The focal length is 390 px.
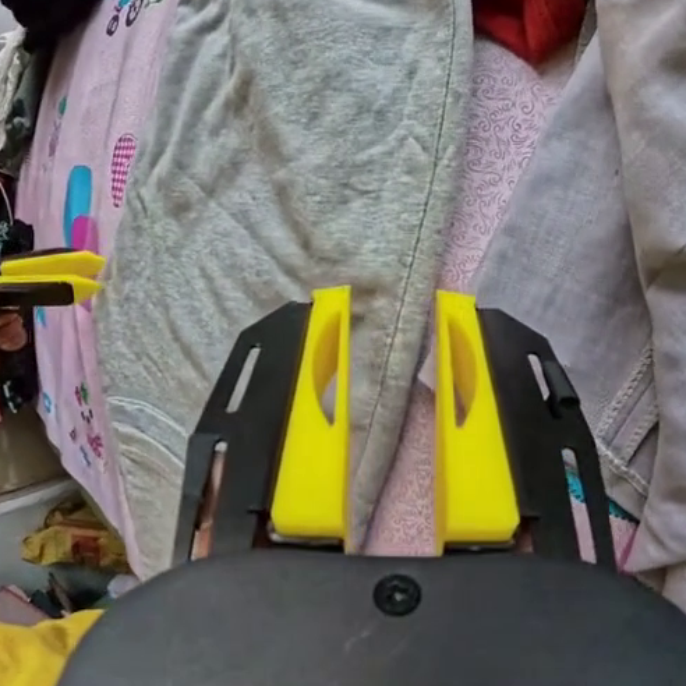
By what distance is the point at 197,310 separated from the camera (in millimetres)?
293

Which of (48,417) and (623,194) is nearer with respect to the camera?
(623,194)

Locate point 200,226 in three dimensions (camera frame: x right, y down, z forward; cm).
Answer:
(-11.5, -8.9, 29.1)

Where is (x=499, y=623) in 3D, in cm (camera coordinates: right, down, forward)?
(2.0, 3.9, 4.3)

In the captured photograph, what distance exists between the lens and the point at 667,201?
88mm

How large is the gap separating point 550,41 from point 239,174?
0.708ft

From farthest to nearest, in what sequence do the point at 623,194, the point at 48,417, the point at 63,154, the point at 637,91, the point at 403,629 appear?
the point at 48,417
the point at 63,154
the point at 623,194
the point at 637,91
the point at 403,629

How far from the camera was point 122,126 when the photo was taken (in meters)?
0.384

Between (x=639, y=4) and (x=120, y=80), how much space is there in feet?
1.800

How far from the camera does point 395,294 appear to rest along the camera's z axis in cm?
20.3

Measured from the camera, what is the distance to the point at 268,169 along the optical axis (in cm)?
24.0

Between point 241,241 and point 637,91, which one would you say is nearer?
point 637,91

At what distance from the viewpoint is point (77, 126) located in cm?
49.4

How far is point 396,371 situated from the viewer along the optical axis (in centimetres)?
21.2

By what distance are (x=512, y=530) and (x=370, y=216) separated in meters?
0.176

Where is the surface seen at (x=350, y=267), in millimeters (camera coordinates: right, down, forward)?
(4, -42, 214)

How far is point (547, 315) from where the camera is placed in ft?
0.511

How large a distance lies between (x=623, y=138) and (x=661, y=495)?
138mm

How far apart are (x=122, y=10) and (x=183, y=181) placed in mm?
416

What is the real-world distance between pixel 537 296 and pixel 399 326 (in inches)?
2.95

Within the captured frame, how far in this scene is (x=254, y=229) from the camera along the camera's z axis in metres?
0.257

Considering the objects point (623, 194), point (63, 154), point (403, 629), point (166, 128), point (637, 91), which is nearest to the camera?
point (403, 629)

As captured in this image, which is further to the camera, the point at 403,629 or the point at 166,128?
the point at 166,128
